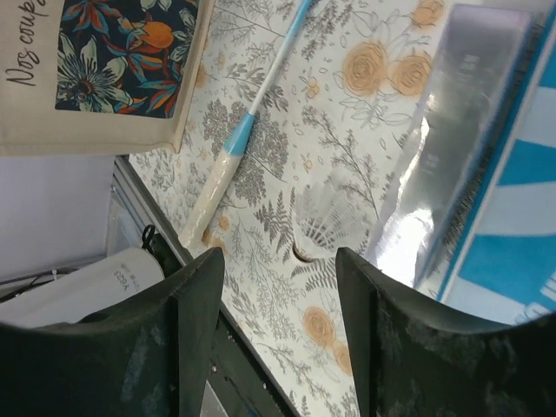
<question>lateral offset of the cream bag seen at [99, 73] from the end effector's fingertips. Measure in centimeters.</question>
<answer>left 18.9 centimeters</answer>
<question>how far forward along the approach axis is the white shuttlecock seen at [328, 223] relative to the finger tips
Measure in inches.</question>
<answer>4.3 inches</answer>
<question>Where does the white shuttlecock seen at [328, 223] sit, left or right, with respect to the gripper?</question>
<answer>right</answer>
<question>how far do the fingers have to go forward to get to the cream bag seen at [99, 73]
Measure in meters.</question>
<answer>0.260 meters</answer>
